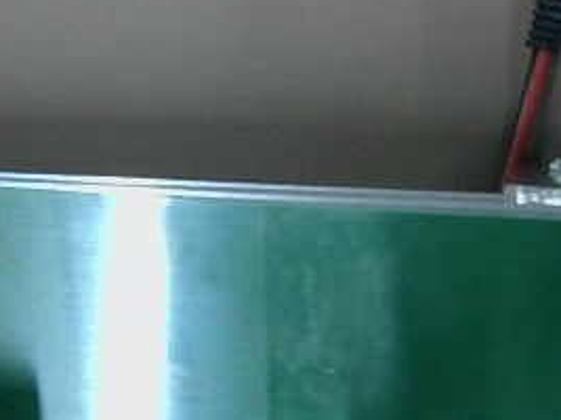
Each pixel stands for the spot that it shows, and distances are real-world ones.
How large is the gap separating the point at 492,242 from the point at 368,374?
0.034m

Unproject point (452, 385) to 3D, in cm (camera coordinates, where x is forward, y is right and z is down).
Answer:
(17.4, 3.1, 3.2)

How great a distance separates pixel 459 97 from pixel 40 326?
0.358ft

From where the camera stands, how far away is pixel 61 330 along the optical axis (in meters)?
0.194

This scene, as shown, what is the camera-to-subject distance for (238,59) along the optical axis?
246mm

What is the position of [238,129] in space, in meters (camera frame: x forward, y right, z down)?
(0.247, -0.010, -0.020)

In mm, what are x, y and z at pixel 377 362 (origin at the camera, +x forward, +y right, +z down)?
(178, 18, 28)

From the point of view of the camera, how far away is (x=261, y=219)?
0.181 meters

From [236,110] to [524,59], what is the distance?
2.81 inches

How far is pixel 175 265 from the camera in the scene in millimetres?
186

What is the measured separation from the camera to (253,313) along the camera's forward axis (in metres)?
0.183

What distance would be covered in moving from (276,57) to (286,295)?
82mm

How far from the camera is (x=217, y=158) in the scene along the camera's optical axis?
0.820 ft

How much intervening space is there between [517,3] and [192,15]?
7.9cm

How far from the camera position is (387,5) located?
0.235 metres

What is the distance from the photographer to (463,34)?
9.07 inches

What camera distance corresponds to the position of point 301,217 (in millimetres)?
179

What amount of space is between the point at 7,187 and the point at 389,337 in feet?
0.260
